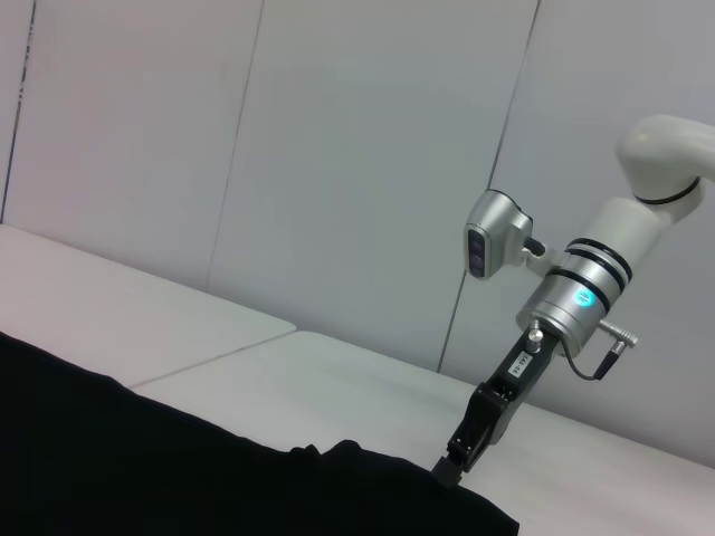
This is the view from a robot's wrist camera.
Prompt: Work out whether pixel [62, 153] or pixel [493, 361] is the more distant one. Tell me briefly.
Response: In this photo, of pixel [62, 153] and pixel [493, 361], the more distant one is pixel [62, 153].

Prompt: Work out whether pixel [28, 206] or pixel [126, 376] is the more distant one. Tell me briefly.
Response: In this photo, of pixel [28, 206] and pixel [126, 376], the more distant one is pixel [28, 206].

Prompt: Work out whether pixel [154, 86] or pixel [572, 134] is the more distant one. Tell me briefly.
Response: In this photo, of pixel [154, 86] and pixel [572, 134], the more distant one is pixel [154, 86].

